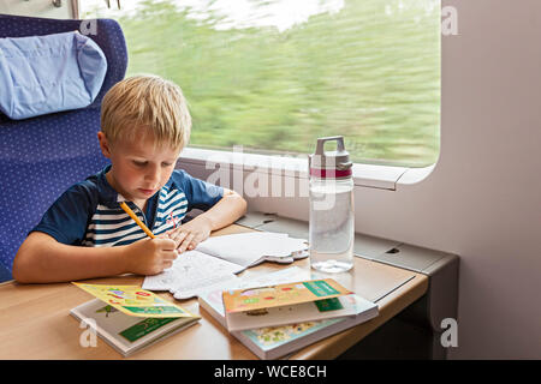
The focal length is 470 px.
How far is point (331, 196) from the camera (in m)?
1.04
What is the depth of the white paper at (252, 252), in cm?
111.4
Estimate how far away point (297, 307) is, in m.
0.75
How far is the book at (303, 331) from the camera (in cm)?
70.1
